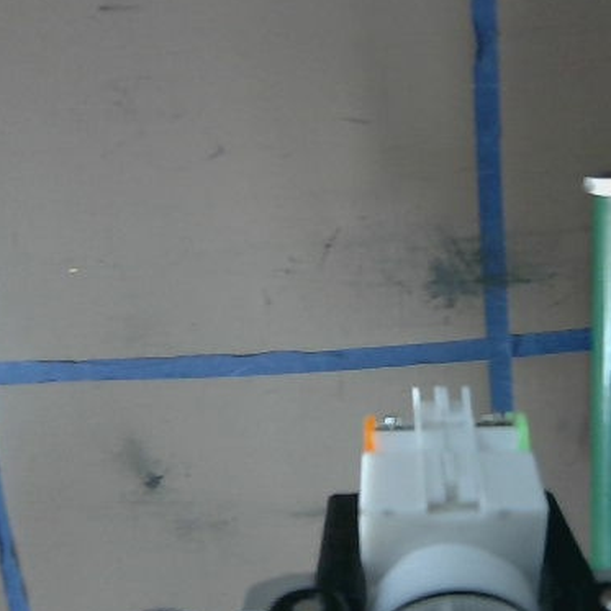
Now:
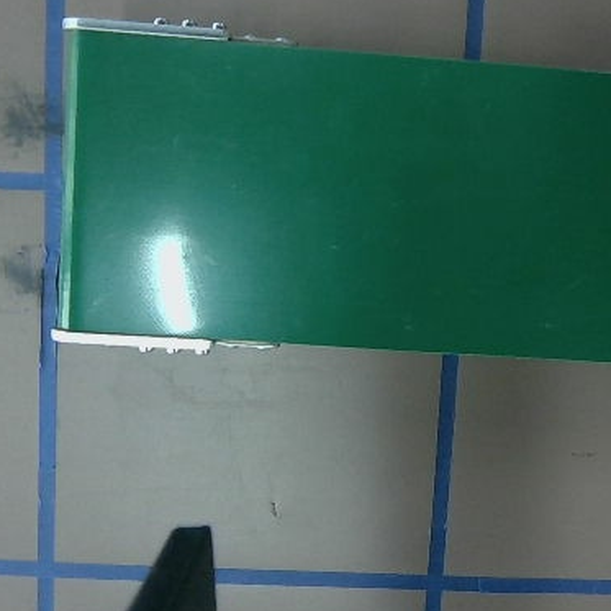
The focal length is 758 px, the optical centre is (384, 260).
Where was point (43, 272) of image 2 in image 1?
hidden
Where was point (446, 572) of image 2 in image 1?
out of view
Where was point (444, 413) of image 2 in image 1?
out of view
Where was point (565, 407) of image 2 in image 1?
out of view
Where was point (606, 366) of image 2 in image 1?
out of view
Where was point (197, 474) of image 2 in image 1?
out of view
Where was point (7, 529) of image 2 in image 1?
out of view
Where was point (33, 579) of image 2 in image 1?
out of view
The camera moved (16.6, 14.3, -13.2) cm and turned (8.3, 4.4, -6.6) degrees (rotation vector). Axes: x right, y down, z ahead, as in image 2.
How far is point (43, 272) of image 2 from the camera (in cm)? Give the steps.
In image 1: hidden, so can't triangulate
Estimated depth ≈ 44.7 cm
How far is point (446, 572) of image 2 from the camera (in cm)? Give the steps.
In image 1: out of view, so can't triangulate
Estimated depth ≈ 47.6 cm
